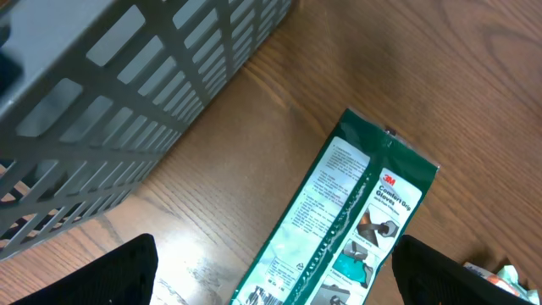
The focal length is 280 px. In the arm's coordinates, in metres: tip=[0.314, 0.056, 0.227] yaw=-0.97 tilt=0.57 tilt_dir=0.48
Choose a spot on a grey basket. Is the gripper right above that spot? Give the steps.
Grey basket: at (100, 107)
Going straight down, the gripper lands at: (256, 203)
Offset right in the picture ~ -0.077 m
Offset up in the picture ~ 0.056 m
Picture right, in the arm's axes = (cos(yaw), sin(yaw)) = (cos(-0.97), sin(-0.97)) = (0.565, -0.825)
Picture up, in the arm's axes = (-sin(yaw), cos(yaw)) = (0.825, 0.565)
Move = offset right * picture right + offset up * picture up = -0.077 * (0.565, -0.825) + 0.056 * (0.825, 0.565) = (0.003, 0.095) m
Target = tip + move = (0.314, 0.056) + (0.003, 0.095) = (0.317, 0.151) m
Distance to move = sqrt(0.003**2 + 0.095**2) = 0.095 m
Lined up (within 0.02 m)? 0.095 >= 0.02, so no
